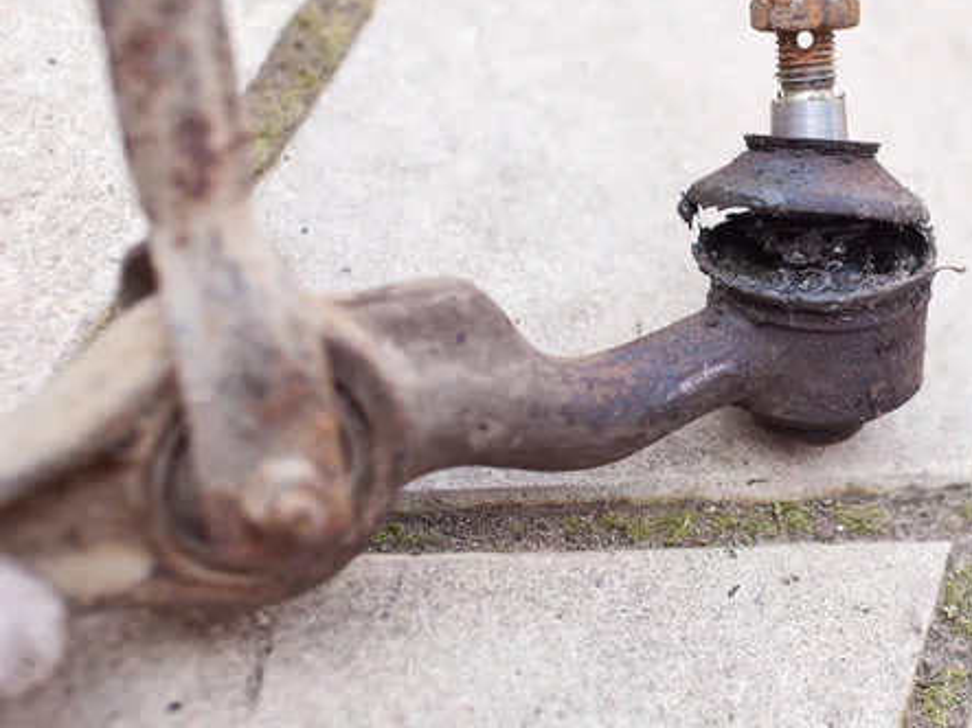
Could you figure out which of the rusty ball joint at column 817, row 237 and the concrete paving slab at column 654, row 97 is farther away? The concrete paving slab
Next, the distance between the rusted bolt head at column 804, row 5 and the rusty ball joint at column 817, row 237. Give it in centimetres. 4.6 cm
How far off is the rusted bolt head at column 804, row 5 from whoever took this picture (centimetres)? 39.9 cm
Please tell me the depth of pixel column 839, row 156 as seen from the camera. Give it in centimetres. 39.1 cm
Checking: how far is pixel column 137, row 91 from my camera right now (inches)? 12.2 in
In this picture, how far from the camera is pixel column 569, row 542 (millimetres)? 397 mm
